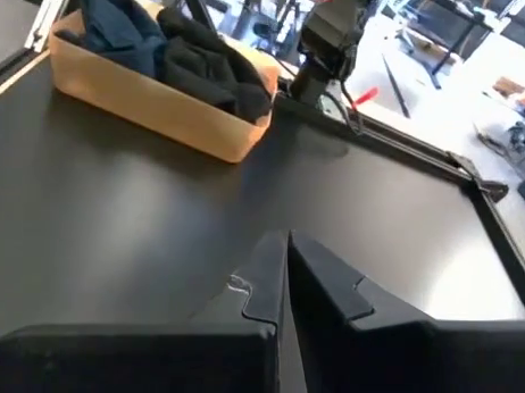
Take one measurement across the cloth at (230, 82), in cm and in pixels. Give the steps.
Actual span ≈ 13.6 cm
Edges: (167, 44), (270, 107)
Span in pixels = sqrt((270 - 167)^2 + (107 - 44)^2) = 121 px
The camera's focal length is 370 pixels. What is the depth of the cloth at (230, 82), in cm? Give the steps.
Distance from the camera = focal length * actual span / span in pixels = 370 * 13.6 / 121 = 41.6 cm
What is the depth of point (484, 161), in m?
3.150
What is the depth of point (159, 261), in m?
0.322
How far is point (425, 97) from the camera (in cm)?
369.1
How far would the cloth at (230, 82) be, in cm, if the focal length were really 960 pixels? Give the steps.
Distance from the camera = focal length * actual span / span in pixels = 960 * 13.6 / 121 = 107.9 cm
